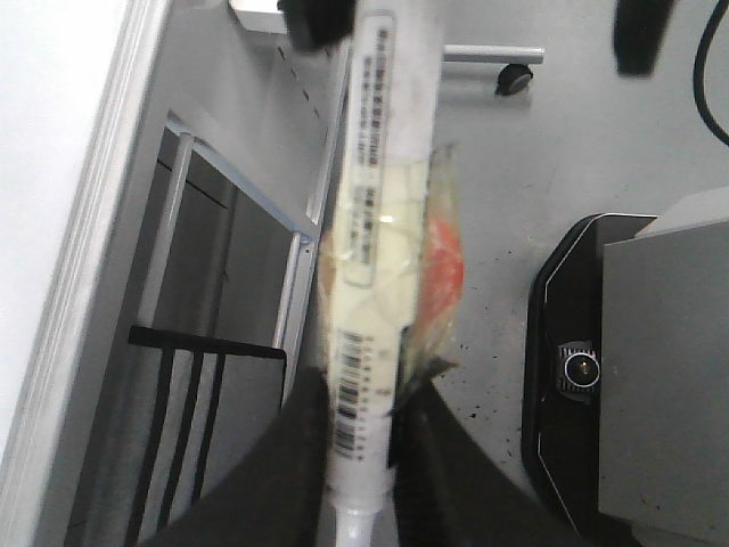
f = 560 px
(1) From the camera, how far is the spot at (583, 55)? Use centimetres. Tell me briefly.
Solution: Measured from the camera, the spot at (583, 55) is 110.4 cm away.
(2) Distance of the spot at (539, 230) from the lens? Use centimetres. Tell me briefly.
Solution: In camera coordinates, the spot at (539, 230) has a depth of 103.7 cm.
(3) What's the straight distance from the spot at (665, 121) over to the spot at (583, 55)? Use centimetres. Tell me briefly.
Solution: distance from the spot at (665, 121) to the spot at (583, 55) is roughly 20.0 cm
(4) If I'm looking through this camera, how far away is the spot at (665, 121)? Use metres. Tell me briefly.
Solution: The estimated depth of the spot at (665, 121) from the camera is 1.050 m.
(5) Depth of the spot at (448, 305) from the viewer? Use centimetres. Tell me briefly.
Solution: The spot at (448, 305) sits 10.7 cm from the camera.
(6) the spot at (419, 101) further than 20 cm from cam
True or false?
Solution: False.
